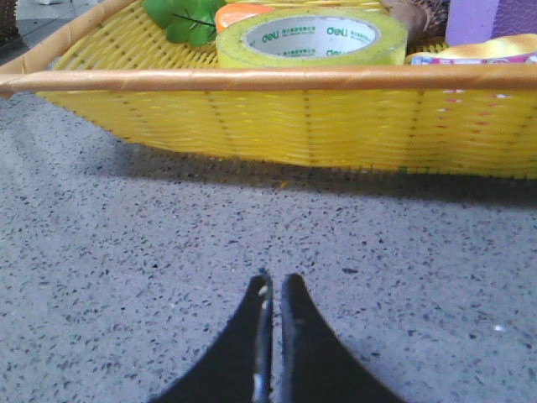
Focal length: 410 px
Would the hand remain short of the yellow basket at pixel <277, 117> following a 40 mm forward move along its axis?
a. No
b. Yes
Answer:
b.
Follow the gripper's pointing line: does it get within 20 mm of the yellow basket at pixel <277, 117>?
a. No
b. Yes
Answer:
a.
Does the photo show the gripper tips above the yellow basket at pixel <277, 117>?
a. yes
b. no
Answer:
b.
